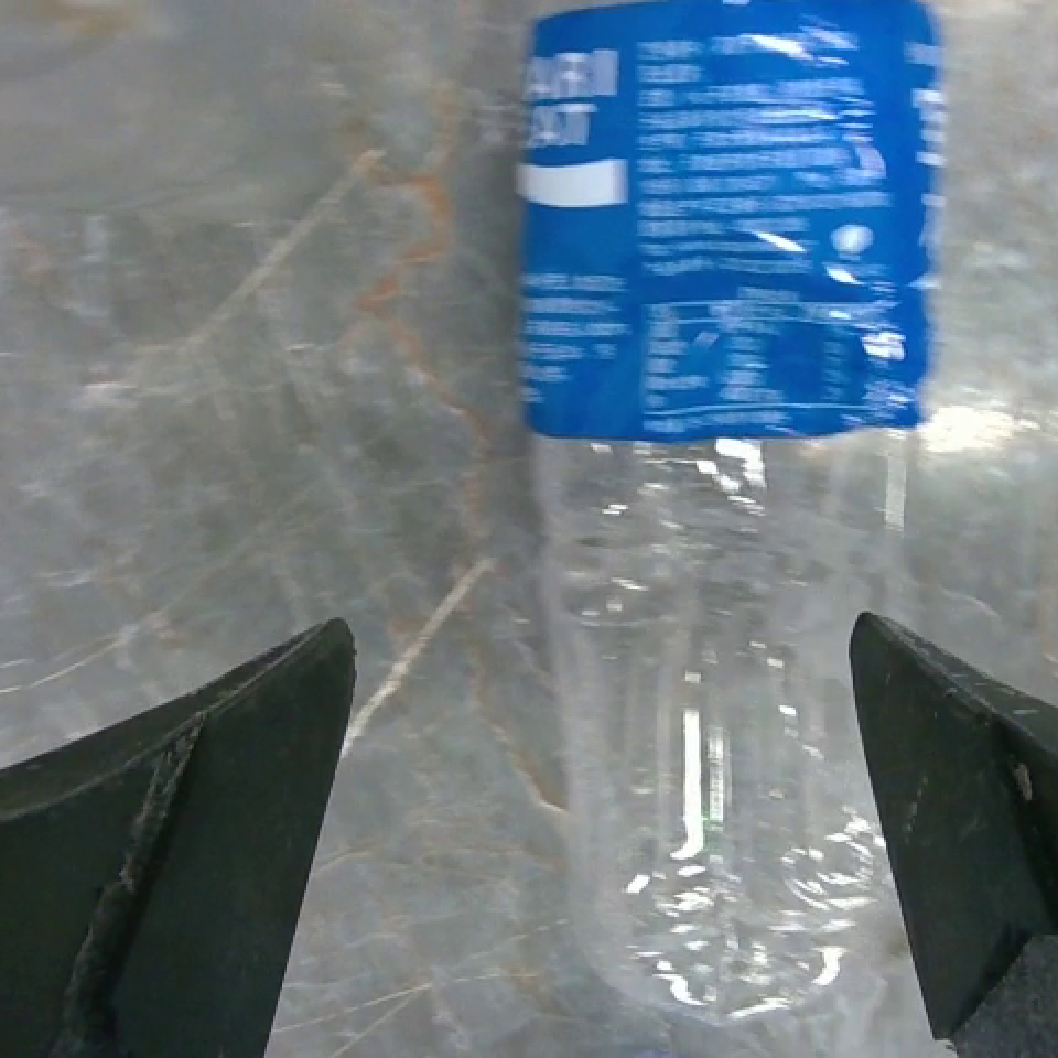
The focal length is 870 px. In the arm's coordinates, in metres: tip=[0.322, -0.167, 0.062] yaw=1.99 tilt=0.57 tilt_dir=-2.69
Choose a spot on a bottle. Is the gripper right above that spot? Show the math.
Bottle: at (728, 197)
Going straight down, the gripper lands at: (609, 545)
Error right in the picture ≈ 0.019 m
Error up in the picture ≈ 0.072 m
Picture right, in the arm's axes = (cos(yaw), sin(yaw)) = (cos(1.99), sin(1.99)) = (-0.407, 0.913)
Picture up, in the arm's axes = (-sin(yaw), cos(yaw)) = (-0.913, -0.407)
Move = error right × picture right + error up × picture up = 0.019 × (-0.407, 0.913) + 0.072 × (-0.913, -0.407) = (-0.073, -0.012) m
New position = tip + move = (0.322, -0.167) + (-0.073, -0.012) = (0.249, -0.179) m
Distance to move = √((-0.073)² + (-0.012)²) = 0.074 m
Lined up (within 0.02 m)? 0.074 ≥ 0.02, so no
